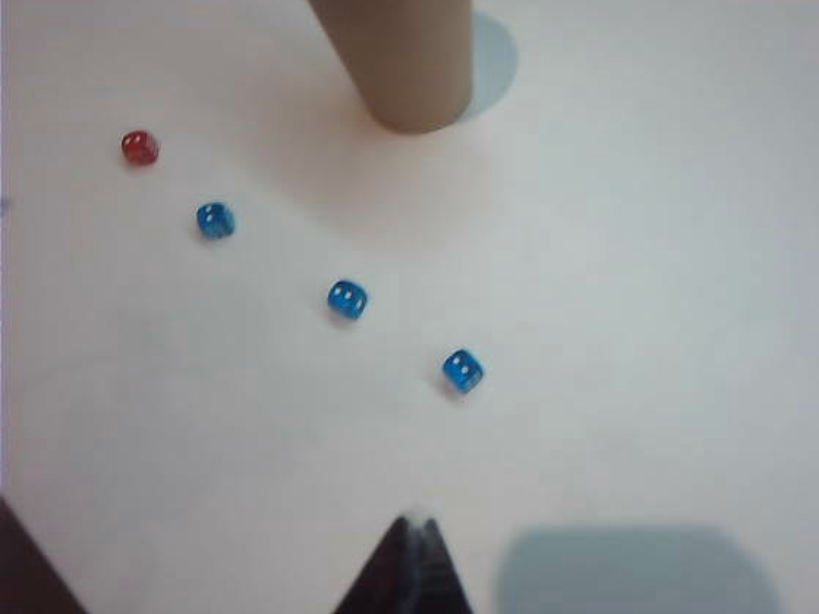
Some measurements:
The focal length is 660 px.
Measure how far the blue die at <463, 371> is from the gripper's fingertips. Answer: 14.8 centimeters
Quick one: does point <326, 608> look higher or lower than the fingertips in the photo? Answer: lower
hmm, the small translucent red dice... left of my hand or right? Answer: left
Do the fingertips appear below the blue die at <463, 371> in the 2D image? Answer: yes
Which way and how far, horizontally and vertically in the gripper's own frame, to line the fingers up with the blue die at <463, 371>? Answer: right 0.1 centimeters, then down 8.0 centimeters
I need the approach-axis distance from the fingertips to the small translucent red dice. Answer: 22.8 centimeters
